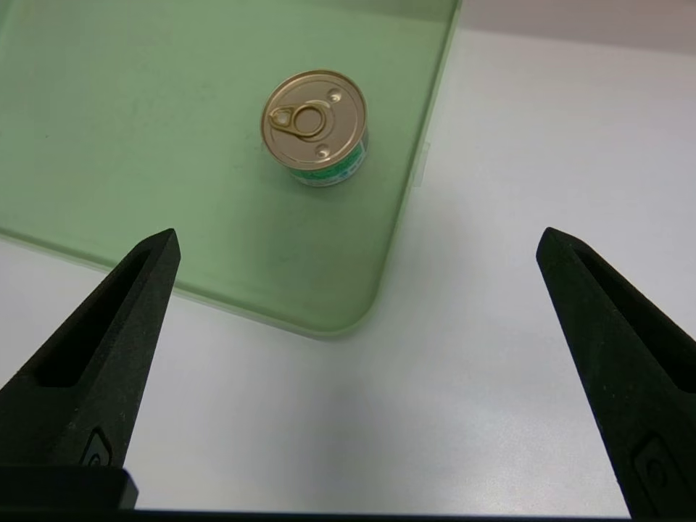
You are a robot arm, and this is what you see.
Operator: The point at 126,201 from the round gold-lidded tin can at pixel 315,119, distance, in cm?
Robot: Around 15.6 cm, point to point.
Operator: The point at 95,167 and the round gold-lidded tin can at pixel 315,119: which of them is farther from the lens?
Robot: The point at 95,167, it's more distant.
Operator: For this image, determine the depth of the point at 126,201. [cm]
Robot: The depth is 33.6 cm.
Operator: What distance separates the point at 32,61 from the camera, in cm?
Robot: Roughly 37.5 cm from the viewpoint.
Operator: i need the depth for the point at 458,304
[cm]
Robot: The depth is 29.0 cm.
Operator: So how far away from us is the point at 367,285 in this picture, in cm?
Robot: I'd say 29.9 cm.
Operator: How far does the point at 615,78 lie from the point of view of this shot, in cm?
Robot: 30.3 cm or so.
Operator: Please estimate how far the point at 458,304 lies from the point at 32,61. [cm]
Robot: About 39.2 cm.
